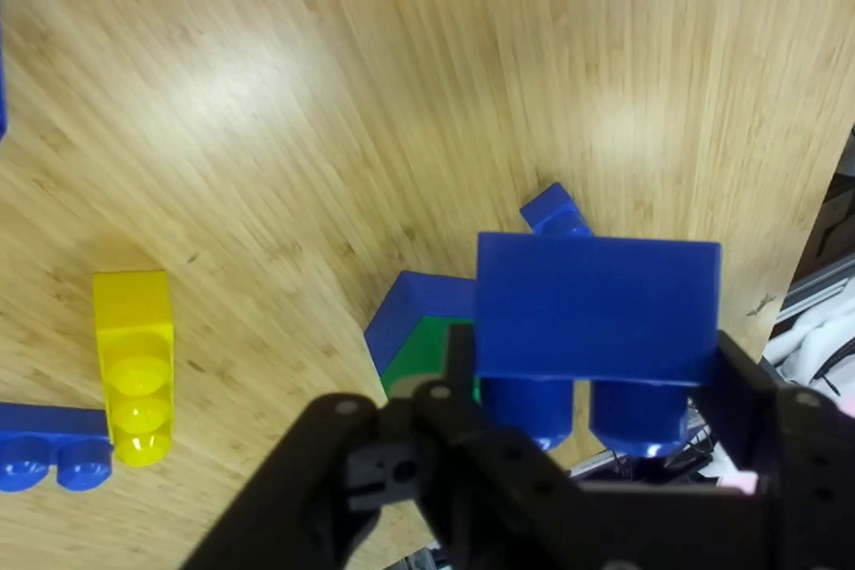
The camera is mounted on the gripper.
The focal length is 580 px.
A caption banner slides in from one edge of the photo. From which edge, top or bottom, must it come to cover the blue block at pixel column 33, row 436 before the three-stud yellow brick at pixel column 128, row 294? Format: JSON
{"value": "bottom"}
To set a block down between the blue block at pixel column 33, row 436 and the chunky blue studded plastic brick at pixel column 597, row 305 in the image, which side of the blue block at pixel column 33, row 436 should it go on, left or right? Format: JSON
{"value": "right"}
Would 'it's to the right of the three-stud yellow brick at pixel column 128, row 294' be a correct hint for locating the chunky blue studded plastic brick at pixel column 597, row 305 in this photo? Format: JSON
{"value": "yes"}
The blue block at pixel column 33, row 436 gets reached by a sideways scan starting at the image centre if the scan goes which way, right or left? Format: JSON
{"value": "left"}
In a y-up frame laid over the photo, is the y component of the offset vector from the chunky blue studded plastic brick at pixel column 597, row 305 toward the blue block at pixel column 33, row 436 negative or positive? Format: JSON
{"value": "negative"}
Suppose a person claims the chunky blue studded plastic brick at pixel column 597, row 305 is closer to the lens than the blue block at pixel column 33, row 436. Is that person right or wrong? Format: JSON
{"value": "right"}
